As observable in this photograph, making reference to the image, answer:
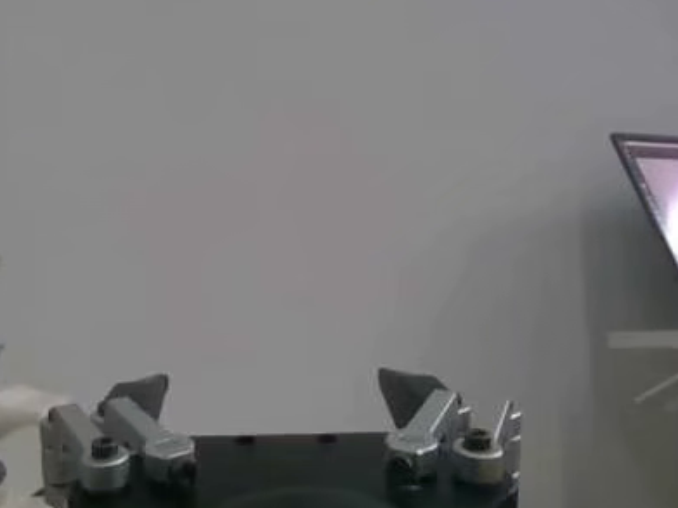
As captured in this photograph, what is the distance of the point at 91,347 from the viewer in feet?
2.057

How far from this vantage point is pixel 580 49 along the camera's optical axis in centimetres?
82.8

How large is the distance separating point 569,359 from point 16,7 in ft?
2.658

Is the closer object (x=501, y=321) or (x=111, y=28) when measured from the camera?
(x=111, y=28)

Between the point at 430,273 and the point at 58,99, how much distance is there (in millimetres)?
500

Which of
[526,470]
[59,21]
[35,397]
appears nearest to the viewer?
[35,397]

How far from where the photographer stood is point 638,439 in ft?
2.538

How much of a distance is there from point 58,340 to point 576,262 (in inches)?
25.75

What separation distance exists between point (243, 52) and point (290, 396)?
1.392 ft

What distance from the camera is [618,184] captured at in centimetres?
81.7

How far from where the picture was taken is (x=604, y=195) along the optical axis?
0.809 meters

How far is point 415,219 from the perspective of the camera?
2.420 feet

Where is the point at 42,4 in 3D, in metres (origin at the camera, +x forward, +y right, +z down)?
(0.648, -0.357, -0.302)

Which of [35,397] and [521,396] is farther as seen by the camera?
[521,396]

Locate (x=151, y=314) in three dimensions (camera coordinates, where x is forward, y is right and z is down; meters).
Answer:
(0.647, -0.220, 0.071)

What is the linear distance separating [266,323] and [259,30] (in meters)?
0.365

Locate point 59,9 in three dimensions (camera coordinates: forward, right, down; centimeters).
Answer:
(65.2, -33.7, -29.6)

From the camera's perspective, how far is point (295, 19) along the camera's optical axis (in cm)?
72.6

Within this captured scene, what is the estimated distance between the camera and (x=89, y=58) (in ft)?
2.152

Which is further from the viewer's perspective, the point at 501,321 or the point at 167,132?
the point at 501,321

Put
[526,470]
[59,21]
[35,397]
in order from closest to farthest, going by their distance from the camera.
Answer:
[35,397] < [59,21] < [526,470]

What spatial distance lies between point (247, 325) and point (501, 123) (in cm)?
42.3

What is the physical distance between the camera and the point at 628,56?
847mm
